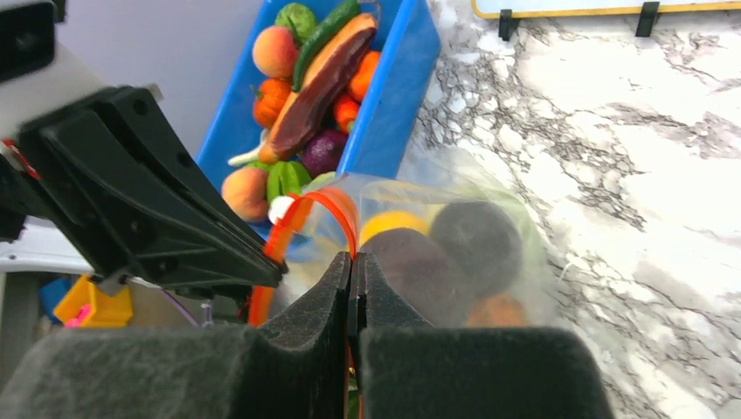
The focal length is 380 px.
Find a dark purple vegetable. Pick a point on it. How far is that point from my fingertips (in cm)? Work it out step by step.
Where the fingertips would meet: pixel (355, 258), depth ≈ 14.9 cm
Dark purple vegetable: pixel (322, 150), depth ≈ 51.1 cm
Ahead = object depth − fingertip depth = 51.1 − 14.9 = 36.2 cm
Right of the fingertips ≈ -6.1 cm
Down from the fingertips ≈ -10.1 cm
Total distance = √(ahead² + right² + down²) = √(36.2² + (-6.1)² + (-10.1)²) = 38.1 cm
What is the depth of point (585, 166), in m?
0.383
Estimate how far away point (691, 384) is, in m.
0.291
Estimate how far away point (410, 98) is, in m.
0.490
